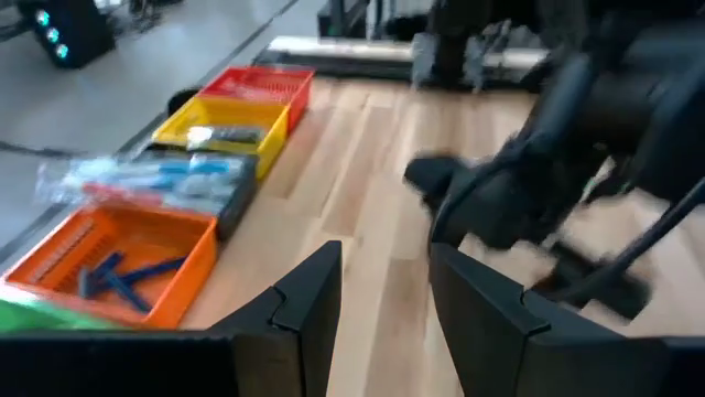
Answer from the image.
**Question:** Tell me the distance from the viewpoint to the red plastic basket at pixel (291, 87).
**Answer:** 0.600m

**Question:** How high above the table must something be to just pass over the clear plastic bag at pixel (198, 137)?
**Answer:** 0.064m

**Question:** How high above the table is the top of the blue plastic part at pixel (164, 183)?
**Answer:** 0.062m

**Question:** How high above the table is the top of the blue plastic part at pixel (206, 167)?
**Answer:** 0.063m

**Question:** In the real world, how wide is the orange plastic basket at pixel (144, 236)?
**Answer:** 0.156m

